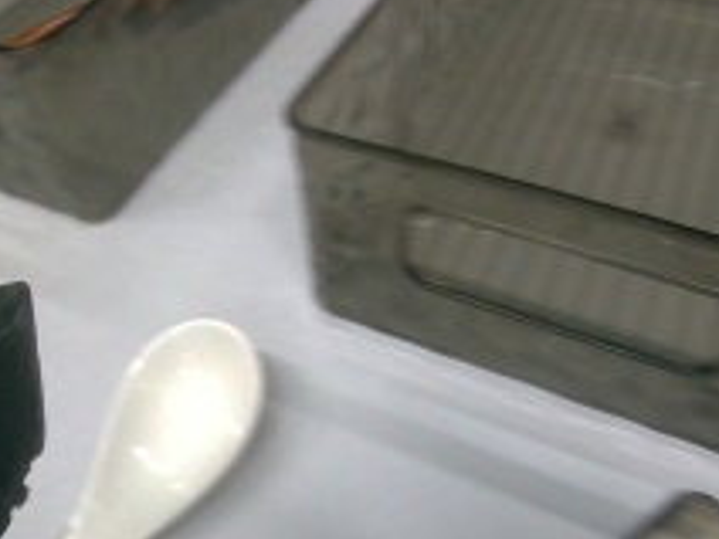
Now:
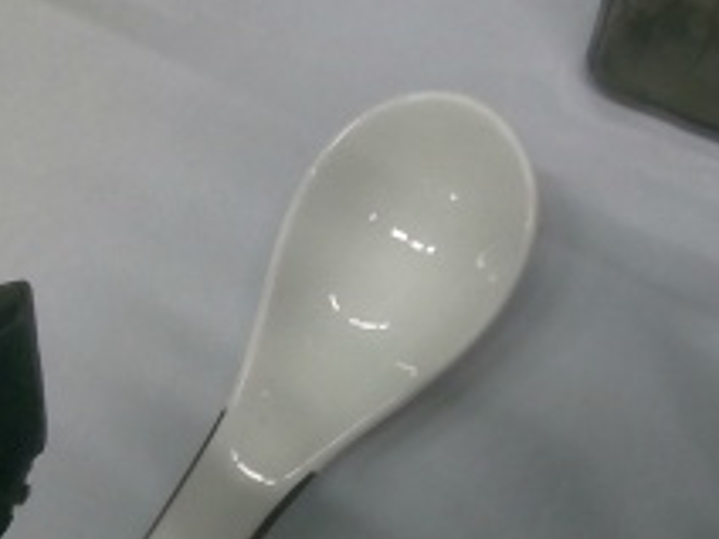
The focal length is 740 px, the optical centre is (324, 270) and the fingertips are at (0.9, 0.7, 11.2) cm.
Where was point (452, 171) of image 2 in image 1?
[209, 366]
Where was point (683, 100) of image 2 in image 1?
[365, 312]
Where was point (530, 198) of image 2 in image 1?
[252, 379]
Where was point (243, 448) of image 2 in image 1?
out of view
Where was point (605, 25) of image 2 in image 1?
[312, 270]
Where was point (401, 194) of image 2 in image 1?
[180, 384]
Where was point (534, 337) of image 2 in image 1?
[266, 466]
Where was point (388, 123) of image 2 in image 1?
[173, 341]
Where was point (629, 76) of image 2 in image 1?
[334, 298]
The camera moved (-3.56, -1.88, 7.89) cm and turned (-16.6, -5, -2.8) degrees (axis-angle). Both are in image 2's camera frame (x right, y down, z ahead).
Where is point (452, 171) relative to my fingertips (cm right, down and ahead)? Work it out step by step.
Same point in image 1: (209, 366)
Lens distortion: small
With the camera's turn undone = (209, 366) rotated by (16.6, 5, 2.8) degrees = (275, 146)
Parallax in x = 275 - 452 = -177 px
Pixels from centre = 275 - 324 = -49 px
Depth = (focal length * move right - pixels from centre * move ahead) / parallax = (740 * (-3.56) - (-49) * 7.89) / (-177) = (-2634.4 - (-386.61)) / (-177) = -2247.79 / (-177) = 12.7 cm
Right of the camera = (x - centre x) * depth / focal length = (452 - 324) * 12.7 / 740 = 2.2 cm
Down from the camera = (y - centre y) * depth / focal length = (171 - 270) * 12.7 / 740 = -1.7 cm
Offset = (right, down, depth) - fingertips = (2.2, -1.7, 12.7) - (0.9, 0.7, 11.2) = (1.3, -2.4, 1.5) cm
Would the fingertips close on that exact spot? no
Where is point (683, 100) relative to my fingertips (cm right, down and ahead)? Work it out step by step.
Same point in image 1: (365, 312)
Lens distortion: small
With the camera's turn undone = (365, 312) rotated by (16.6, 5, 2.8) degrees = (436, 97)
Parallax in x = 436 - 683 = -247 px
Pixels from centre = 436 - 324 = 112 px
Depth = (focal length * move right - pixels from centre * move ahead) / parallax = (740 * (-3.56) - 112 * 7.89) / (-247) = (-2634.4 - 883.68) / (-247) = -3518.08 / (-247) = 14.2 cm
Right of the camera = (x - centre x) * depth / focal length = (683 - 324) * 14.2 / 740 = 6.9 cm
Down from the camera = (y - centre y) * depth / focal length = (100 - 270) * 14.2 / 740 = -3.3 cm
Offset = (right, down, depth) - fingertips = (6.9, -3.3, 14.2) - (0.9, 0.7, 11.2) = (6.0, -4.0, 3.0) cm
Would the fingertips close on that exact spot? no
